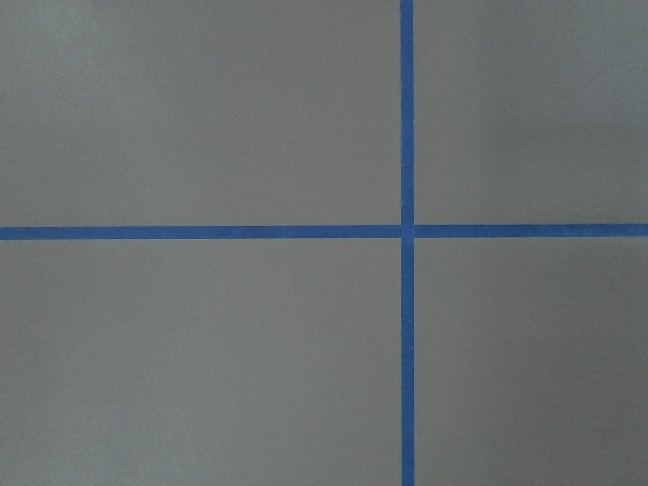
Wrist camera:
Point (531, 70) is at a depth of 36.4 centimeters.
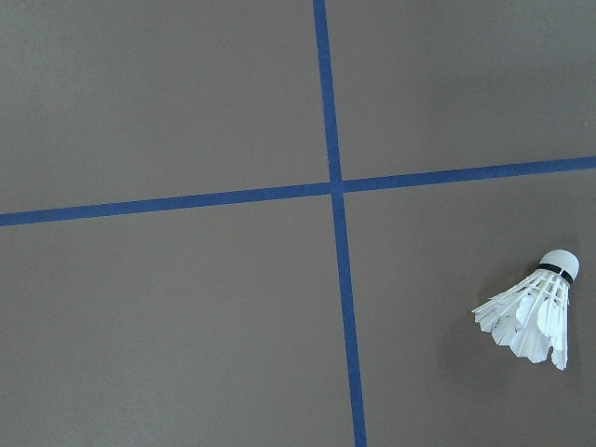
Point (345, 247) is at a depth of 36.6 centimeters.
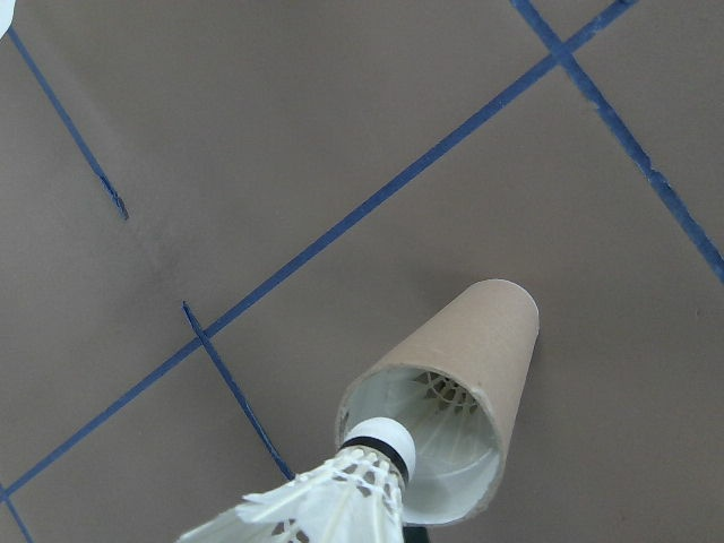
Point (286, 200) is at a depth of 46.8 centimeters.
